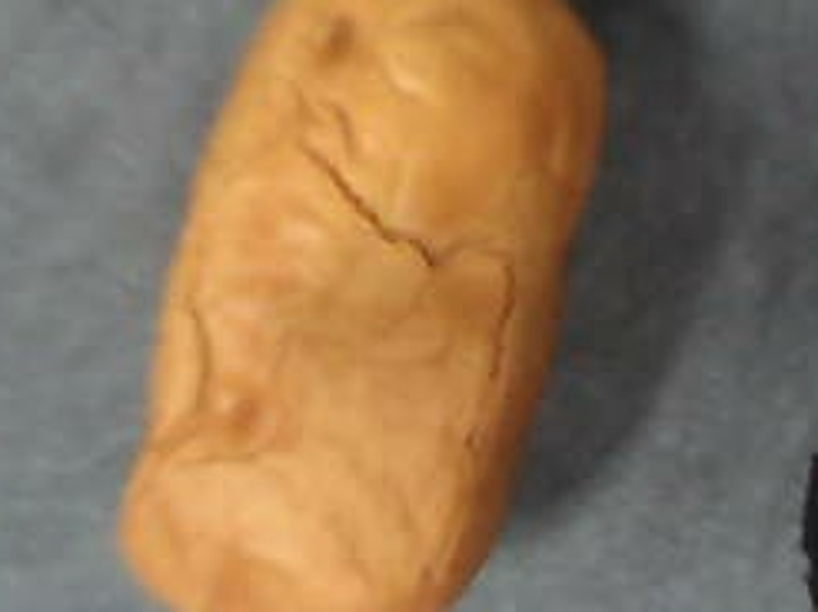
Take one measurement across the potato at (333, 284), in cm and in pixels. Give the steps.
Physical span: about 4.6 cm
Edge pixels: (176, 248), (552, 336)
Apparent span = sqrt((552 - 176)^2 + (336 - 248)^2) = 386 px
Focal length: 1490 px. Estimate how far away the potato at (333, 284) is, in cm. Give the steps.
Depth = focal length * physical span / apparent span = 1490 * 4.6 / 386 = 17.8 cm
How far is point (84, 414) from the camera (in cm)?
23.7
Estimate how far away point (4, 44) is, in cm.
24.3
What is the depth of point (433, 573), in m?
0.17
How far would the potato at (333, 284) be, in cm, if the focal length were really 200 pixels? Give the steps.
Depth = focal length * physical span / apparent span = 200 * 4.6 / 386 = 2.4 cm
